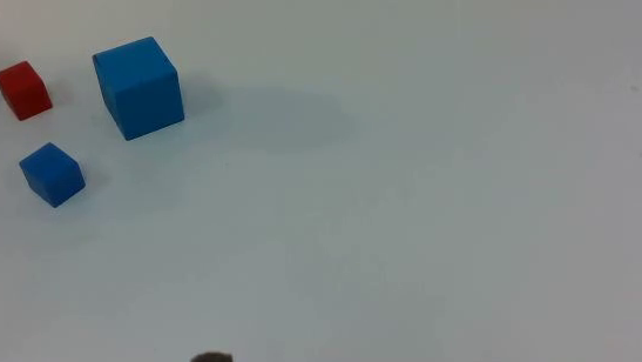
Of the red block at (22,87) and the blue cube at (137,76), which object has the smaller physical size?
The red block.
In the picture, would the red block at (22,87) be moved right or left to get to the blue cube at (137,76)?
Right.
